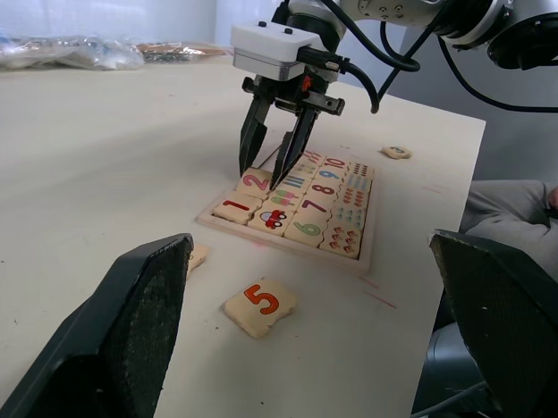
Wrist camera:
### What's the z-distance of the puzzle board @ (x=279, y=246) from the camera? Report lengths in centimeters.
24.8 cm

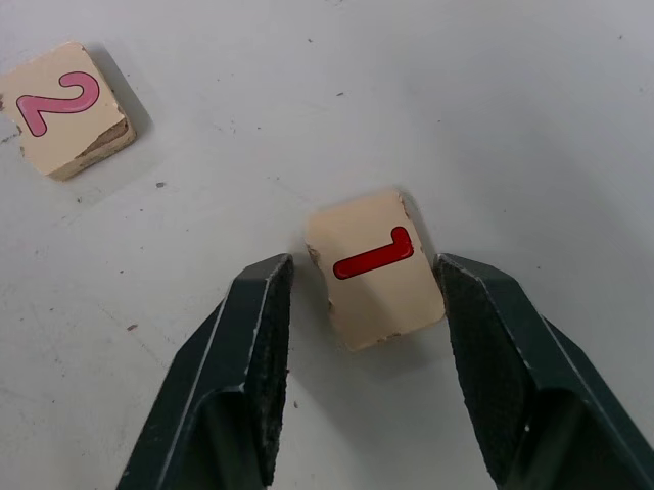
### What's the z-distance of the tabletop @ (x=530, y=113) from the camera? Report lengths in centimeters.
11.7 cm

